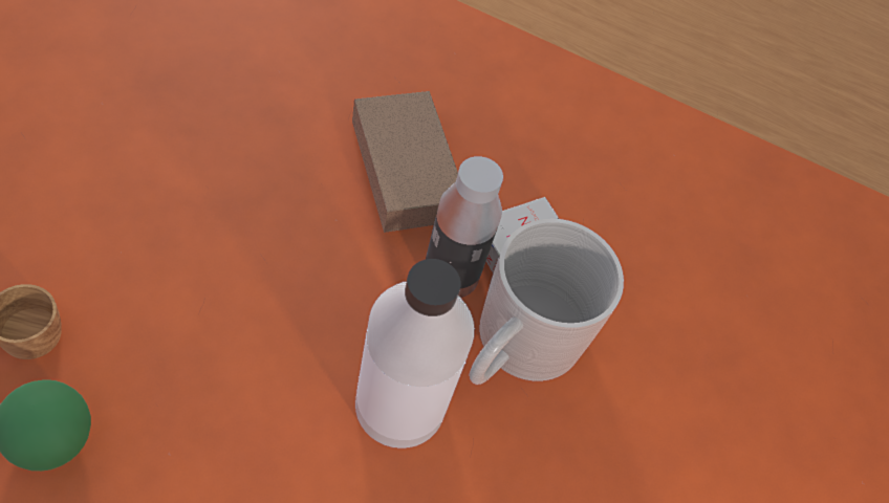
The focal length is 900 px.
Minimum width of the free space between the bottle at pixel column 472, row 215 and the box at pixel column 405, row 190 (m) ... 0.024 meters
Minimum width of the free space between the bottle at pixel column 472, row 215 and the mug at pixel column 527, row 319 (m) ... 0.012 meters
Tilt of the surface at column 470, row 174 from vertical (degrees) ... 90°
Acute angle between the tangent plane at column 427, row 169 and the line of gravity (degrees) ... 90°
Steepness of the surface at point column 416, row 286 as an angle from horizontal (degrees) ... 0°
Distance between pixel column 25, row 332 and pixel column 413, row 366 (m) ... 0.292 meters
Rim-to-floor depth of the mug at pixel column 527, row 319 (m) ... 0.084 meters
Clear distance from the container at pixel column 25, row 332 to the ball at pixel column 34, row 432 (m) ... 0.033 meters
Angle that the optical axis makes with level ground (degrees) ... 56°
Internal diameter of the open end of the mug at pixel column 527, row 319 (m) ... 0.080 meters
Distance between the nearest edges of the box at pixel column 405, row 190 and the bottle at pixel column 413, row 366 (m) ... 0.115 meters
